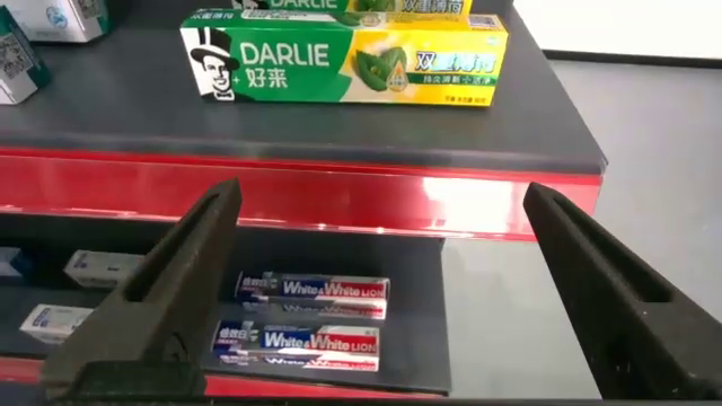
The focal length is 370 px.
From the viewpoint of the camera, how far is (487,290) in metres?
1.149

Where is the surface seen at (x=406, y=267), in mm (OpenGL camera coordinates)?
(81, -110, -626)

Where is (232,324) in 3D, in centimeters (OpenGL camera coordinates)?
(-18.9, -18.1, -54.9)

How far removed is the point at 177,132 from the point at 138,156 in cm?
2.5

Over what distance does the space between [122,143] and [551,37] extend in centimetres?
250.4

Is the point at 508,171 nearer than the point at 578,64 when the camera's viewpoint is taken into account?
Yes

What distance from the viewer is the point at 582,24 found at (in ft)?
6.726

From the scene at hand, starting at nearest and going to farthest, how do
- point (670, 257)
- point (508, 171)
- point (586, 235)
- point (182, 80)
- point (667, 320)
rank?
1. point (667, 320)
2. point (586, 235)
3. point (508, 171)
4. point (182, 80)
5. point (670, 257)

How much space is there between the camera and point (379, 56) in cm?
21.0

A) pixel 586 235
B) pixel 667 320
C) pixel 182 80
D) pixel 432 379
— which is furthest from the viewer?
pixel 432 379

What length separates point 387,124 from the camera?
0.708 ft

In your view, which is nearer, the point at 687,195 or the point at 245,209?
the point at 245,209

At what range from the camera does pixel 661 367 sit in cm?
6.7

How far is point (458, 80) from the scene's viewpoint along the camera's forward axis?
21.7 cm

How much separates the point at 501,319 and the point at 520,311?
0.069 metres

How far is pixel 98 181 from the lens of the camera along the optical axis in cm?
21.4

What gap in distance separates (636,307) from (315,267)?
57.8 centimetres

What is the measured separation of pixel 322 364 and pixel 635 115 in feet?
6.092

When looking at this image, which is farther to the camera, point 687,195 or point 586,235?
point 687,195

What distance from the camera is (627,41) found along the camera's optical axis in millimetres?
2069

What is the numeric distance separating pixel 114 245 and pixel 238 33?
2.242 ft

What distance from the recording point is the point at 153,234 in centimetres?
73.1

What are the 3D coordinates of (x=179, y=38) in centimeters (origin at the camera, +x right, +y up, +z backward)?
(-14.5, 13.4, -29.6)
